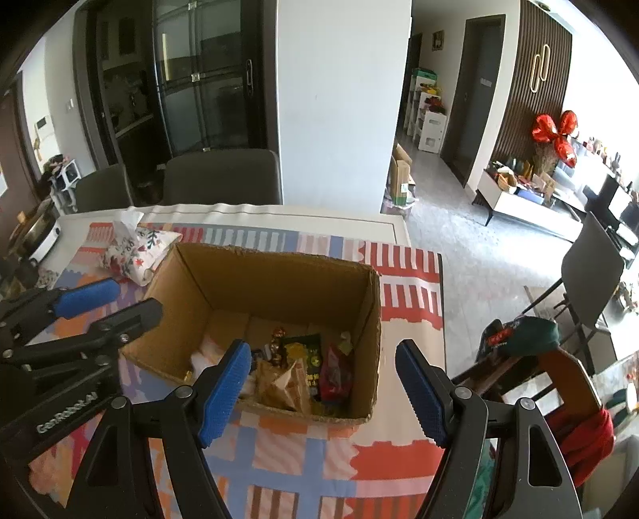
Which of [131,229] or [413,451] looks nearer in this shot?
[413,451]

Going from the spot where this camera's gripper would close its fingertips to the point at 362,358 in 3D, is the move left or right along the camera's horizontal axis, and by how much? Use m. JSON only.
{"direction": "right", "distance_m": 0.039}

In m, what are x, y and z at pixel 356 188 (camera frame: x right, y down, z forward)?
(0.191, -0.489, 1.331)

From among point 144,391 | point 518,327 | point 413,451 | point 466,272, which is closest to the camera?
point 413,451

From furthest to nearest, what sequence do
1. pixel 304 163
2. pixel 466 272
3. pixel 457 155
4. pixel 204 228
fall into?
pixel 457 155, pixel 466 272, pixel 304 163, pixel 204 228

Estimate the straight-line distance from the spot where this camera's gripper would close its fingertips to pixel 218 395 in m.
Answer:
0.067

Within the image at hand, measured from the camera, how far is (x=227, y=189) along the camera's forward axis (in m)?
0.583

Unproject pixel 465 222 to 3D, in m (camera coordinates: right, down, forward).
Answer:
(1.212, -0.449, 1.816)

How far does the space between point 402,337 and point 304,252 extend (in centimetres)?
22.8

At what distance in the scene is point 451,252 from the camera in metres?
1.566

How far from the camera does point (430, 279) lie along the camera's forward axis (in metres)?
0.436

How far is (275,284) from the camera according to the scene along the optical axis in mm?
277

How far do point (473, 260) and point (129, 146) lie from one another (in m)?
2.996

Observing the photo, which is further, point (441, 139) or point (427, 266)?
point (441, 139)

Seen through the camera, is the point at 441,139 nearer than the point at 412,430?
No

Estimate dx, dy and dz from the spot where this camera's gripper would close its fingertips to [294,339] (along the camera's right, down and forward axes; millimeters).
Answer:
(-39, 51, 196)

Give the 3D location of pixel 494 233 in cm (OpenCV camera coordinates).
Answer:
(149.0, -35.8, 174.5)

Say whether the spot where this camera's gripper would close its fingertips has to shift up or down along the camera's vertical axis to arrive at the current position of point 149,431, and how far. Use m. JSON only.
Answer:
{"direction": "down", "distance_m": 0.018}

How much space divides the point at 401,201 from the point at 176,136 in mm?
1493

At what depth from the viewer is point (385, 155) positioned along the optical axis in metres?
1.157

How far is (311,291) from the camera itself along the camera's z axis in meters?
0.278

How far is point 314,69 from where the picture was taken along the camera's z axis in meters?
0.834

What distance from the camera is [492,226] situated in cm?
180.7

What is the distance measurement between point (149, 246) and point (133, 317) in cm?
38.3

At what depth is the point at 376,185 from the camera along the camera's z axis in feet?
4.284

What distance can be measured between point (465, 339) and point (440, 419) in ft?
4.413

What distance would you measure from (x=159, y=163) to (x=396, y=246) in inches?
101.97
